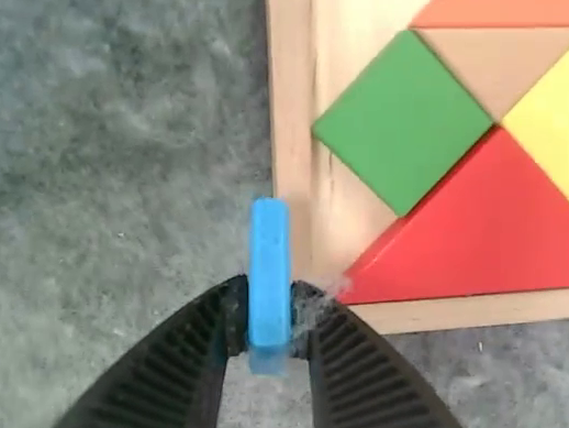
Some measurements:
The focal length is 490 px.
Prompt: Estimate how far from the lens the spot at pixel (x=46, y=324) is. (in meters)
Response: 0.15 m

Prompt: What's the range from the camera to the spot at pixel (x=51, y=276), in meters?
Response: 0.15 m

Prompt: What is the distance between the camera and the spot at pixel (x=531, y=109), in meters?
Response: 0.14 m

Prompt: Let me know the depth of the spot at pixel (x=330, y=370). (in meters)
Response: 0.10 m

